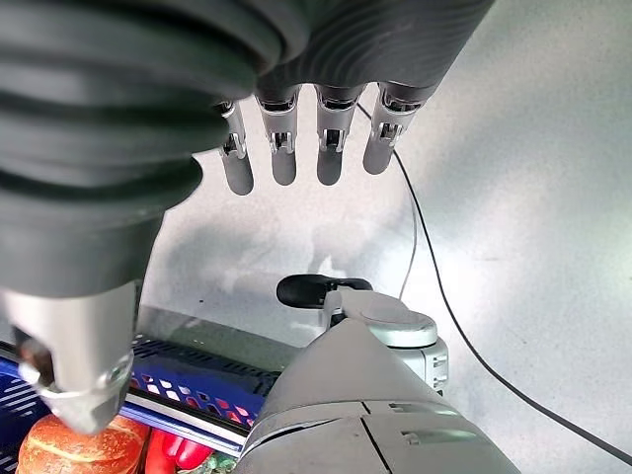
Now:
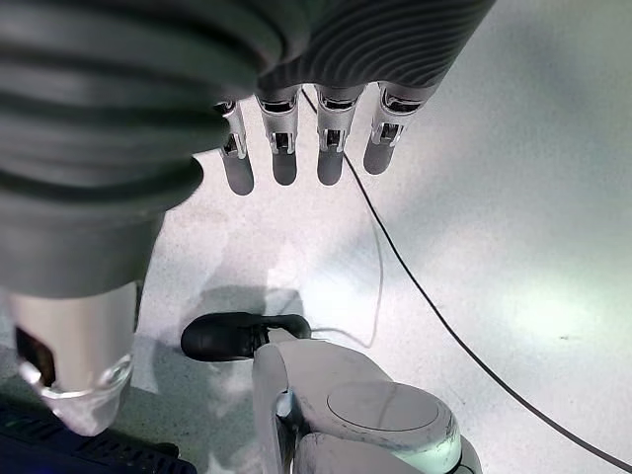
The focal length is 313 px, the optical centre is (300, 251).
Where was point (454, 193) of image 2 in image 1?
[500, 151]
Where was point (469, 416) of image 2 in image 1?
[531, 354]
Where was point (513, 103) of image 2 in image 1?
[557, 49]
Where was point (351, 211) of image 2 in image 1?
[398, 185]
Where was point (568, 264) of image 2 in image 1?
out of view
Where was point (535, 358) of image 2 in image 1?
[602, 300]
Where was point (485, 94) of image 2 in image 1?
[525, 47]
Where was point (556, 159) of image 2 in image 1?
[613, 97]
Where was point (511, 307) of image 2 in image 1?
[570, 252]
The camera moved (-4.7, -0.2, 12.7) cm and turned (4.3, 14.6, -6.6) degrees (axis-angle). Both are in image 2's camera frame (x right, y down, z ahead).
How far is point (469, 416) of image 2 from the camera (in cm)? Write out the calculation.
In image 1: (531, 354)
Lens distortion: small
Without the rotation = (531, 354) rotated by (-4.3, -14.6, 6.6) degrees = (417, 384)
Disparity in x = 417 - 469 = -52 px
Pixels from centre = 417 - 300 = 117 px
Depth = (focal length * move right - pixels from centre * move ahead) / disparity = (313 * (-4.7) - 117 * 12.7) / (-52) = (-1471.1 - 1485.9) / (-52) = -2957 / (-52) = 56.9 cm
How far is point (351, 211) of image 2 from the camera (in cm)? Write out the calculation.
In image 1: (398, 185)
Lens distortion: small
Without the rotation = (398, 185) rotated by (-4.3, -14.6, 6.6) degrees = (320, 218)
Disparity in x = 320 - 351 = -31 px
Pixels from centre = 320 - 300 = 20 px
Depth = (focal length * move right - pixels from centre * move ahead) / disparity = (313 * (-4.7) - 20 * 12.7) / (-31) = (-1471.1 - 254) / (-31) = -1725.1 / (-31) = 55.6 cm
